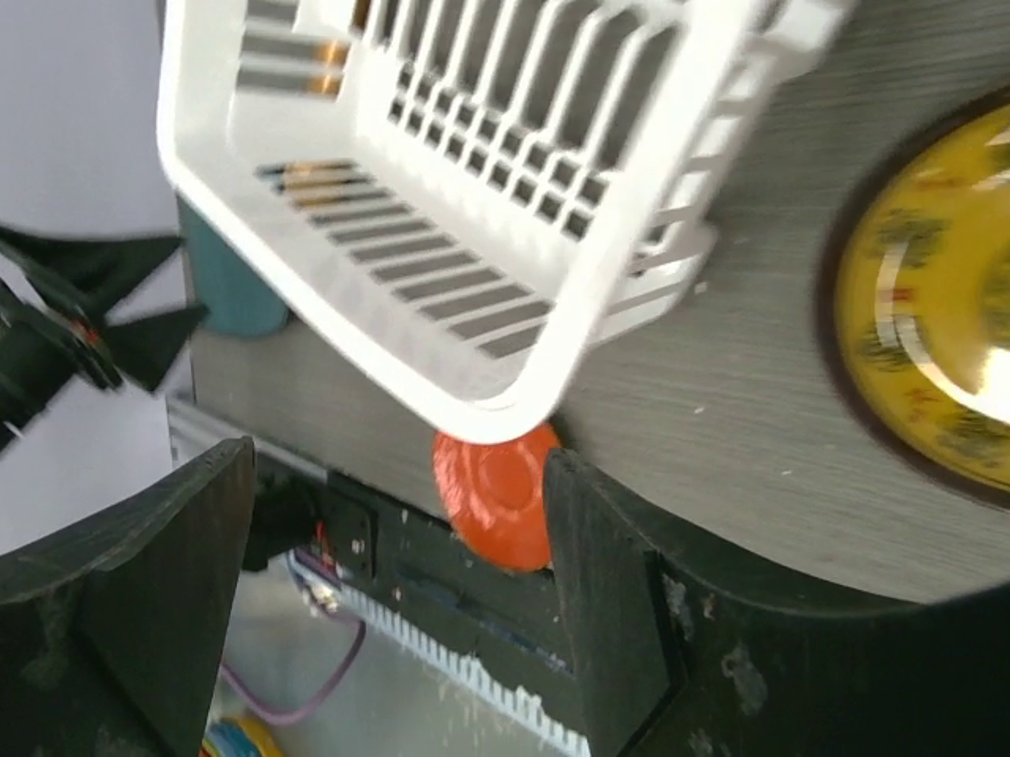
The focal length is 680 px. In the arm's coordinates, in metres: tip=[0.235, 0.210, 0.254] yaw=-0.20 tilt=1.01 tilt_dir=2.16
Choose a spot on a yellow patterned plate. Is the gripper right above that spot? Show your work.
Yellow patterned plate: at (946, 287)
Spot straight below the gripper: (805, 334)
Offset right in the image ≈ 0.051 m
Offset up in the image ≈ 0.027 m
Image right, in the arm's axes = (cos(yaw), sin(yaw)) = (cos(-0.20), sin(-0.20)) = (0.980, -0.199)
Image up, in the arm's axes = (-sin(yaw), cos(yaw)) = (0.199, 0.980)
Move = offset right * image right + offset up * image up = 0.051 * (0.980, -0.199) + 0.027 * (0.199, 0.980) = (0.055, 0.016) m
Goal = tip + move = (0.235, 0.210) + (0.055, 0.016) = (0.290, 0.226) m
Length of the move = sqrt(0.055^2 + 0.016^2) = 0.057 m
Lined up (within 0.02 m)? 0.057 >= 0.02, so no
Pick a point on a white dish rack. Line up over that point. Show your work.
White dish rack: at (452, 158)
Spot straight below the gripper: (805, 334)
Offset right in the image ≈ -0.207 m
Offset up in the image ≈ 0.085 m
Image right, in the arm's axes = (cos(yaw), sin(yaw)) = (cos(-0.20), sin(-0.20)) = (0.980, -0.199)
Image up, in the arm's axes = (-sin(yaw), cos(yaw)) = (0.199, 0.980)
Move = offset right * image right + offset up * image up = -0.207 * (0.980, -0.199) + 0.085 * (0.199, 0.980) = (-0.186, 0.124) m
Goal = tip + move = (0.235, 0.210) + (-0.186, 0.124) = (0.049, 0.334) m
Length of the move = sqrt((-0.186)^2 + 0.124^2) = 0.224 m
Already lined up (within 0.02 m)? 0.224 >= 0.02, so no
